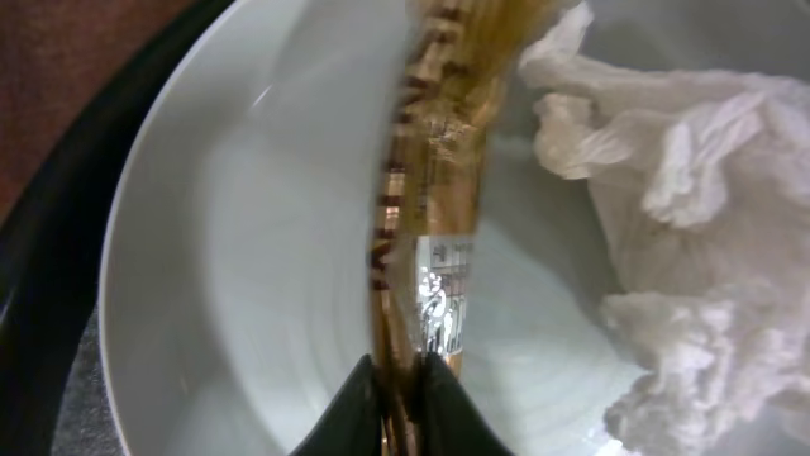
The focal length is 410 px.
> Which way should you move, and how far in each direction, so you point directly at the brown foil wrapper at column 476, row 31? [mm] Count right and down as positive.
[+18, -72]
> Tell me how far into the scene the brown foil wrapper sits, measured from the camera. [mm]
100
> Compute the lateral displacement of the white tissue from the center of the fingertips. [mm] Count right as positive.
+60
> Camera distance of the white tissue? [mm]
87
> Is moving up or moving down in the wrist cam view what aims the gripper at the white tissue?
up
